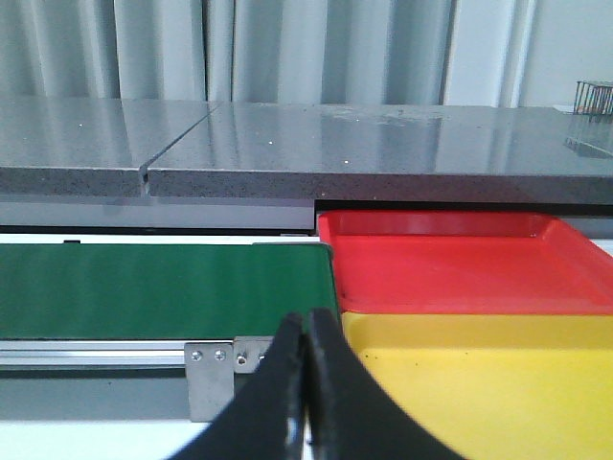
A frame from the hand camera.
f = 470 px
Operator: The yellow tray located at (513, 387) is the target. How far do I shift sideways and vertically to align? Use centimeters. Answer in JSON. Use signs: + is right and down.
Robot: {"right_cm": 16.3, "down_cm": 18.7}
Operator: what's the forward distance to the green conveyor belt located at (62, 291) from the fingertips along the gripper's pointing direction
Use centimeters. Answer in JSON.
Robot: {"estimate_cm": 23.4}
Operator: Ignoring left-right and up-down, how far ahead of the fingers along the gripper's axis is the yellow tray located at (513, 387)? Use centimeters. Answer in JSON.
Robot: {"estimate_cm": 21.1}
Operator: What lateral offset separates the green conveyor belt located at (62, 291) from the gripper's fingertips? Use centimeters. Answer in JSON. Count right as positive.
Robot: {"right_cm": -19.6}
